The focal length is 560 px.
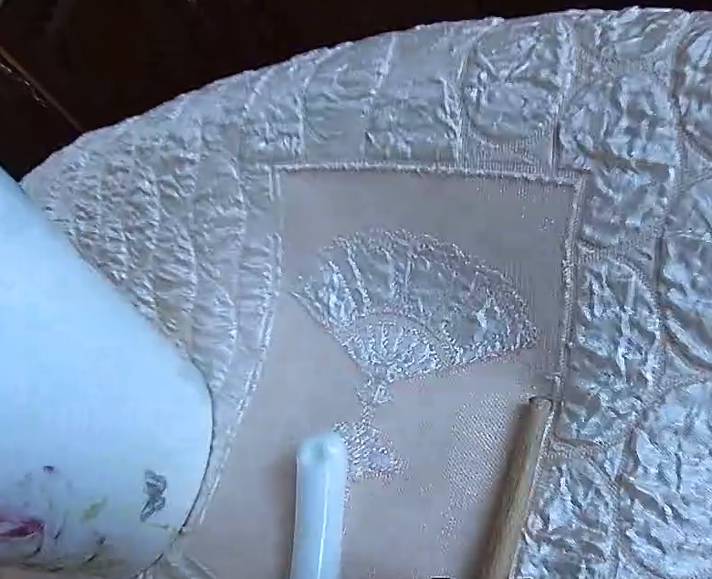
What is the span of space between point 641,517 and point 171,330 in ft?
0.604

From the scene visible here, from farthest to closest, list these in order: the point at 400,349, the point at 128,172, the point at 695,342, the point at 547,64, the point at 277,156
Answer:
1. the point at 128,172
2. the point at 277,156
3. the point at 400,349
4. the point at 547,64
5. the point at 695,342

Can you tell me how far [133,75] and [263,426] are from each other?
33.47 inches

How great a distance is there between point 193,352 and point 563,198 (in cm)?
14.2

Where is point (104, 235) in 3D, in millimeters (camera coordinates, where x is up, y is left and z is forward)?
(33, 122, 256)

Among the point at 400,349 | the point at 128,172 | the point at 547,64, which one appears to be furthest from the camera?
the point at 128,172

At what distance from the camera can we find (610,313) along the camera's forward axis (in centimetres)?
12.0

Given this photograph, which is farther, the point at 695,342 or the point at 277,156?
the point at 277,156

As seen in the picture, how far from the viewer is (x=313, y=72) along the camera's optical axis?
0.598ft

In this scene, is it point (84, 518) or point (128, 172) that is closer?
point (84, 518)

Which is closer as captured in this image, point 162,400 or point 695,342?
point 695,342

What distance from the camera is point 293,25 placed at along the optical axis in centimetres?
70.8

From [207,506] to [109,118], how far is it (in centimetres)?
94.8

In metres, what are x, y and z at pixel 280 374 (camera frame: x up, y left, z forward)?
(-0.026, 0.024, 0.174)

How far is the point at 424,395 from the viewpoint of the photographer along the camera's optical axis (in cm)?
14.1

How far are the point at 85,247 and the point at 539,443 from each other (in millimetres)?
239

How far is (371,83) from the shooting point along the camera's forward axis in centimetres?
16.4

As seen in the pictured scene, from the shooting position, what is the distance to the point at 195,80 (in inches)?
32.42

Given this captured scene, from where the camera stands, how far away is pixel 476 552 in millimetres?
113

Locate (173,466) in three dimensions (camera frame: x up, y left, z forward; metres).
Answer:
(-0.051, 0.058, 0.162)

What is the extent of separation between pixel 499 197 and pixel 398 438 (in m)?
0.066

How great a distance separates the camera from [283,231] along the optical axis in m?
0.185

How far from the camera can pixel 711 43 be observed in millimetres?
106
